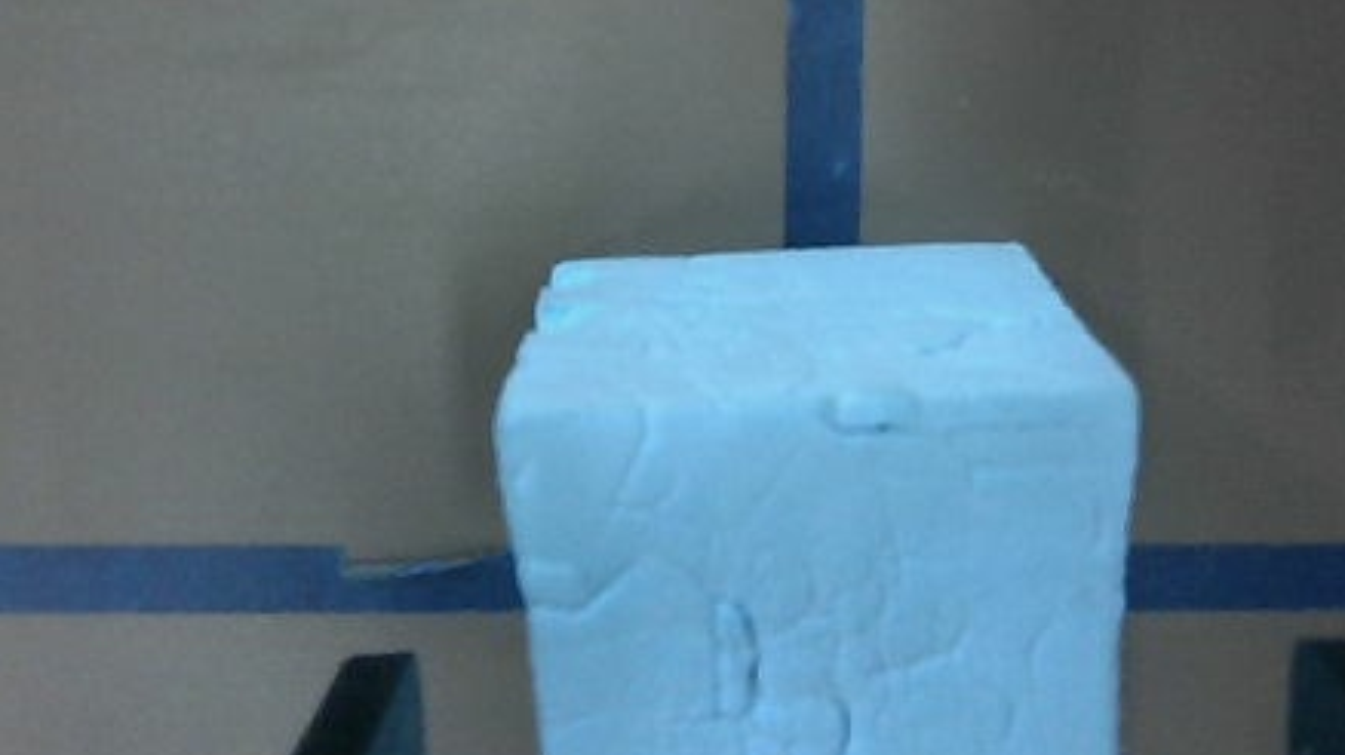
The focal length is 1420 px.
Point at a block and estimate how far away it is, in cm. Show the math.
Location: (821, 483)
Endpoints: (520, 572), (1122, 572)
Span in pixels = 1122 − 520 = 602 px
Actual span ≈ 5.5 cm
Distance = focal length × actual span / span in pixels = 1420 × 5.5 / 602 = 13.0 cm
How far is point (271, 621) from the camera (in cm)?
19.7
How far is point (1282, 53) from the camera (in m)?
0.184
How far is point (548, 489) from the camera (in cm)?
12.9
